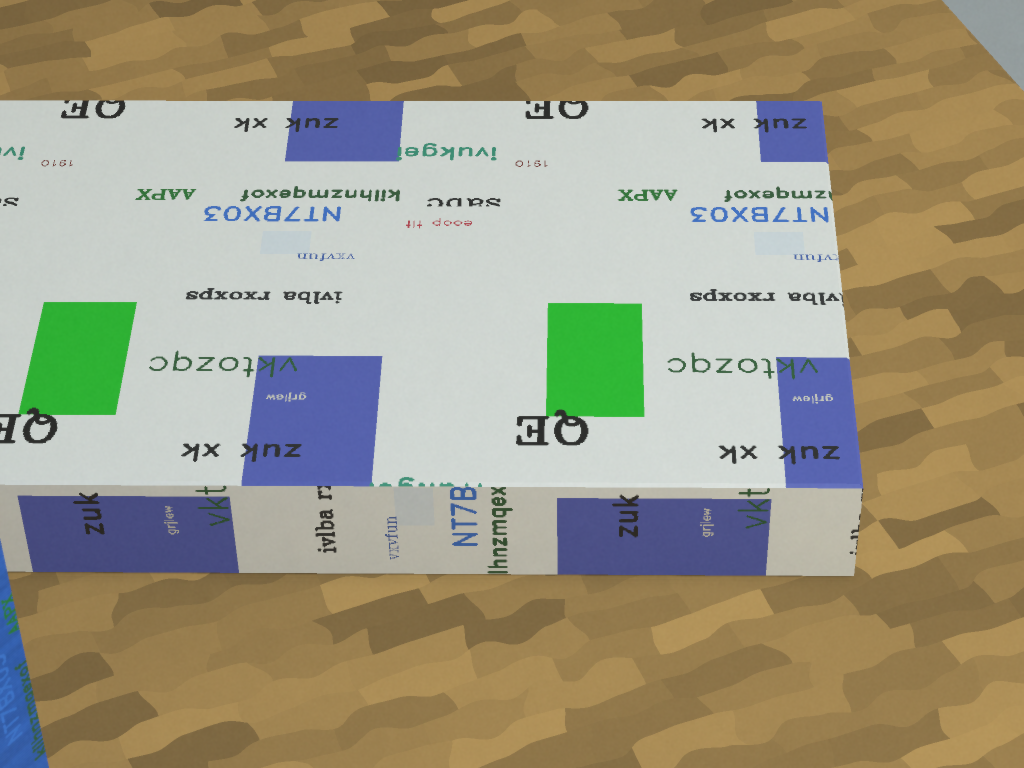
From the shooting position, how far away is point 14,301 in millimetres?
699

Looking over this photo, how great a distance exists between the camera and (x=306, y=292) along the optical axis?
2.295 feet

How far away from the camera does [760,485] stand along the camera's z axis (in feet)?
2.116

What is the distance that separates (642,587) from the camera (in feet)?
2.182

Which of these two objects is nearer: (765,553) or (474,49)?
(765,553)

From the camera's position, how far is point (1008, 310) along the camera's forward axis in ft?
2.427

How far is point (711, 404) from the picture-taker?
66.6 cm

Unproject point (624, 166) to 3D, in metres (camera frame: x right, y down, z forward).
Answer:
(0.031, -0.061, 0.737)

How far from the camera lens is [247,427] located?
2.172 feet

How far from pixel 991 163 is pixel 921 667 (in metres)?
0.202

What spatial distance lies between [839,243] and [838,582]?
0.133m

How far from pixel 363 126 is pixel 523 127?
46 millimetres

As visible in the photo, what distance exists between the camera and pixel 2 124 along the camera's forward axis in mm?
755

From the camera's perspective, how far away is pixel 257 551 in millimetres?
664

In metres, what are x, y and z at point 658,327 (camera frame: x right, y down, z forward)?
(0.038, -0.015, 0.687)

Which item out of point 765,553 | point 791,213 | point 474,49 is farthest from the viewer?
point 474,49

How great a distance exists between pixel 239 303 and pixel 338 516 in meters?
0.074

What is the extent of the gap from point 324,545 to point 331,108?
0.154m

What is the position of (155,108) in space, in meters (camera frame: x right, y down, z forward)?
(-0.103, -0.079, 0.760)

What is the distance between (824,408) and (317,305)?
0.136 metres

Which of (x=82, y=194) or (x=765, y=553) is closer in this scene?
(x=765, y=553)

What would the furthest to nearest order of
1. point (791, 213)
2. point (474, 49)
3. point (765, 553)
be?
point (474, 49) > point (791, 213) > point (765, 553)

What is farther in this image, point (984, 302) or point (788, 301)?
point (984, 302)
